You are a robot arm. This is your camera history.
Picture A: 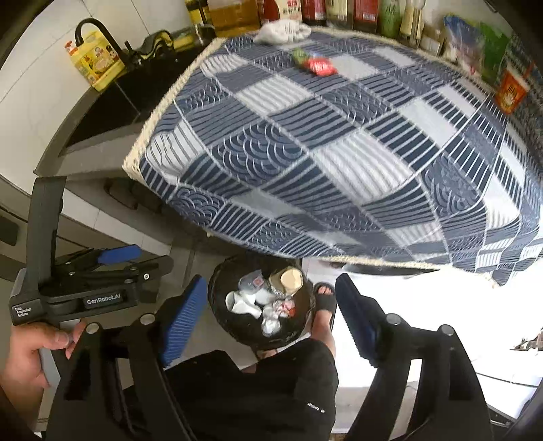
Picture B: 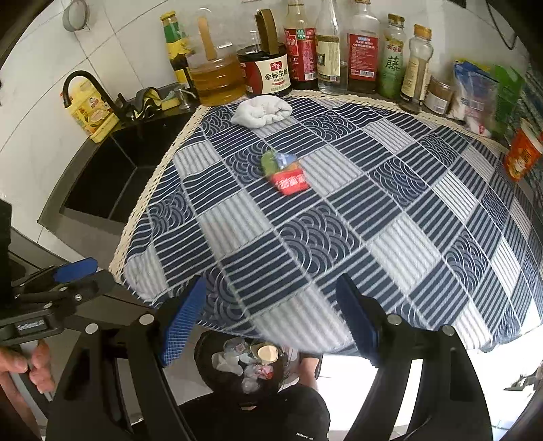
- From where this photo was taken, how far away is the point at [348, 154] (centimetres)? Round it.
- ~28 cm
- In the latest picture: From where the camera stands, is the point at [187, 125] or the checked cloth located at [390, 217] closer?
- The checked cloth located at [390, 217]
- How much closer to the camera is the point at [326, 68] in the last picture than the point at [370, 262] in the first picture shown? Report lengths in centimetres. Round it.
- 13 cm
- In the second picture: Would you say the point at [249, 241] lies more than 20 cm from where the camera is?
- Yes
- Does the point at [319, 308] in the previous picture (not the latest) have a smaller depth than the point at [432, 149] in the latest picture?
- No
